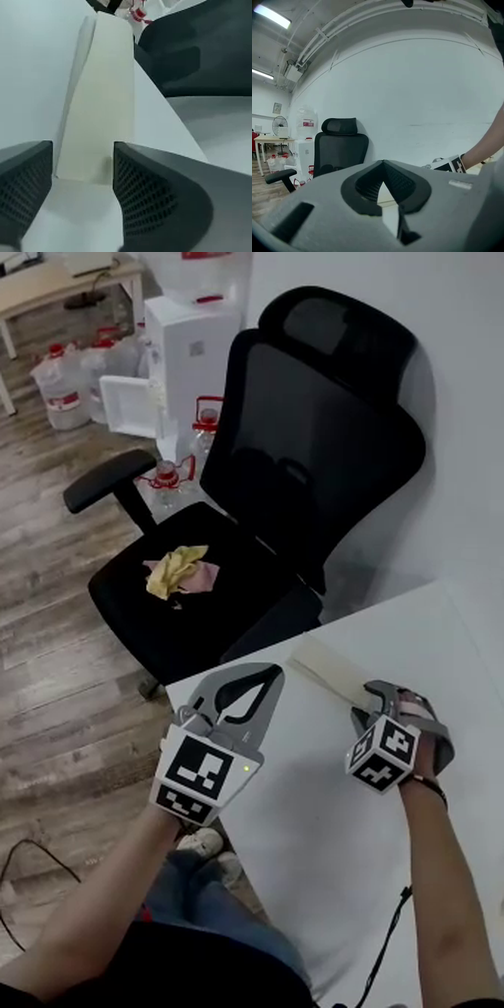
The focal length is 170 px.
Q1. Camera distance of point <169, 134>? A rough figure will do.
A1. Approx. 23 centimetres

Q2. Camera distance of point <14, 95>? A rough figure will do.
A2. Approx. 11 centimetres

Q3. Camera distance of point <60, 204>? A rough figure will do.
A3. Approx. 13 centimetres

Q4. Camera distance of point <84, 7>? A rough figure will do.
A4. Approx. 16 centimetres

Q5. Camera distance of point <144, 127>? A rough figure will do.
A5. Approx. 20 centimetres

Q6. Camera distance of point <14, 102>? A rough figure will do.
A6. Approx. 11 centimetres

